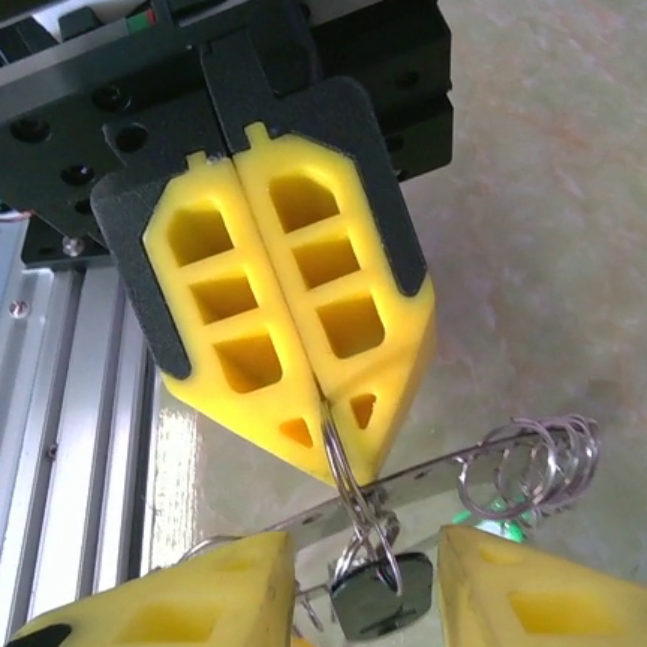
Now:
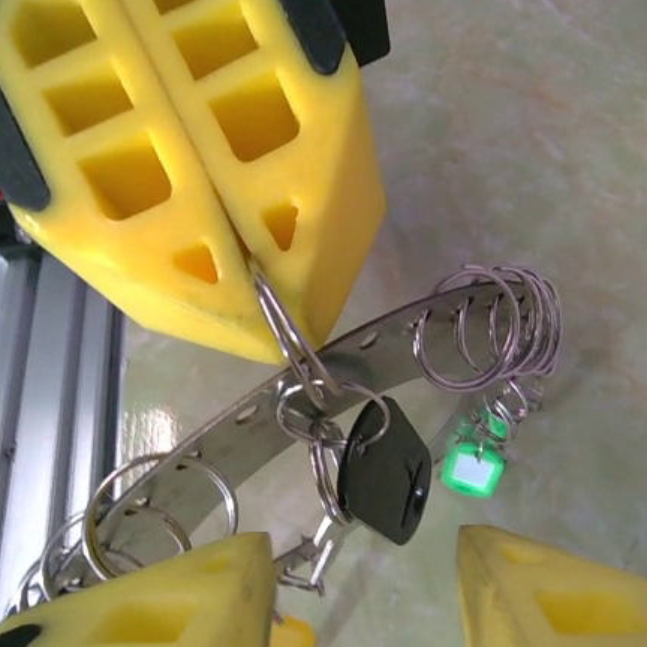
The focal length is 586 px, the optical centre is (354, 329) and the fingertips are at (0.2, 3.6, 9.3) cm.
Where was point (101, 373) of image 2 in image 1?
[137, 380]
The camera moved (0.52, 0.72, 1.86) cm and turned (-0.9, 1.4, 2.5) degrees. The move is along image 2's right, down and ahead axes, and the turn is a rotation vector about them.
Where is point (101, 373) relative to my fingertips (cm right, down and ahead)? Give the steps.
Match in image 1: (137, 380)
Lens distortion: small, but the shift is too small to rely on once the turn is undone
Depth by eye ~ 30.8 cm
Right of the camera = (x - centre x) * depth / focal length = (101 - 354) * 30.8 / 586 = -13.3 cm
Down from the camera = (y - centre y) * depth / focal length = (373 - 329) * 30.8 / 586 = 2.3 cm
From the fingertips = (right, down, depth) - fingertips = (-13.3, 2.3, 30.8) - (0.2, 3.6, 9.3) = (-13.5, -1.3, 21.5) cm
Between the fingers? no
